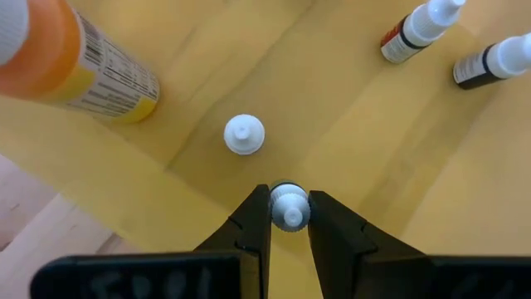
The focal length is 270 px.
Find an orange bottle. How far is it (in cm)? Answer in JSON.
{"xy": [65, 69], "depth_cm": 7.8}
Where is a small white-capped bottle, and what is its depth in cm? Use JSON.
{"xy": [502, 61], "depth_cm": 12.5}
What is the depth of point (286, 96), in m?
0.152
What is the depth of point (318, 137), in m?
0.152
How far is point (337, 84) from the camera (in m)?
0.153
